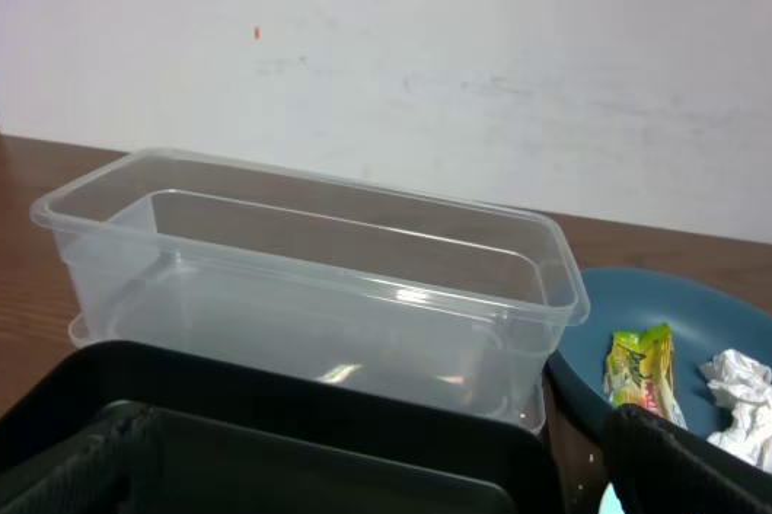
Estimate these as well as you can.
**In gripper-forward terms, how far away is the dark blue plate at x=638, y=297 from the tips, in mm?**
278

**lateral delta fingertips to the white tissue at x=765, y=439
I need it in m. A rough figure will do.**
right: 0.24

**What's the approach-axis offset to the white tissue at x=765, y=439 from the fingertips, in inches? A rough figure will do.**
6

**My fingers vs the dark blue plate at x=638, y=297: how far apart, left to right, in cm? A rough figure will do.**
right: 22

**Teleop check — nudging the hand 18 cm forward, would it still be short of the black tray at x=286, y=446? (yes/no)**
No.

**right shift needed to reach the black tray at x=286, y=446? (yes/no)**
No.

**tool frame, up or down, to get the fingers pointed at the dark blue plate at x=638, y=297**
down

